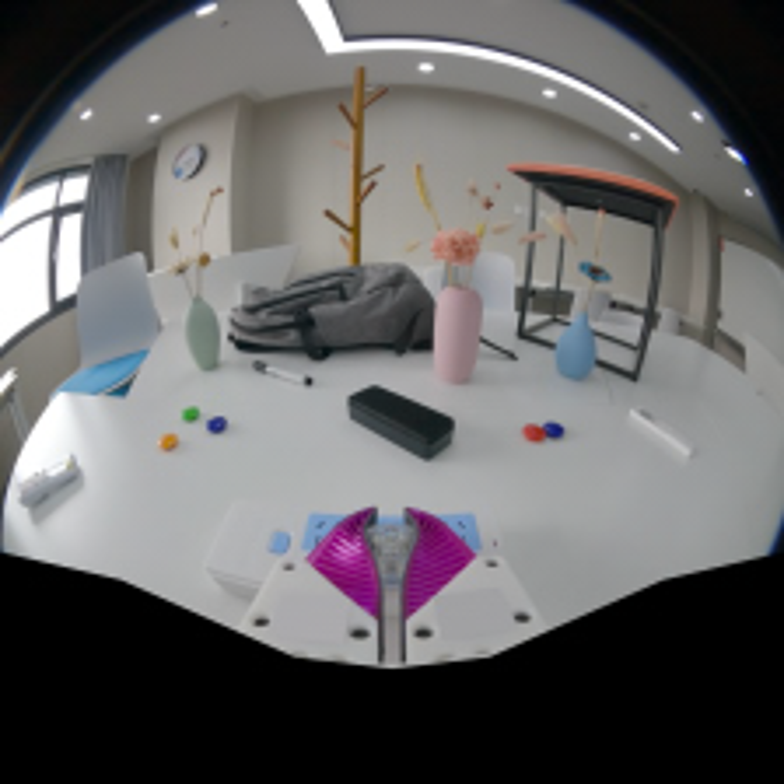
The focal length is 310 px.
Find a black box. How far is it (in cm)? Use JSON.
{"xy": [411, 425], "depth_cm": 33.5}
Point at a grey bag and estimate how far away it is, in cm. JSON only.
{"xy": [386, 306], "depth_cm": 58.9}
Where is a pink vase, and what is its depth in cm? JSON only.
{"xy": [460, 313], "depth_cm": 45.1}
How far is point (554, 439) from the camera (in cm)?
36.0
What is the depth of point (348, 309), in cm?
57.2
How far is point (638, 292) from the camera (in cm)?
244.6
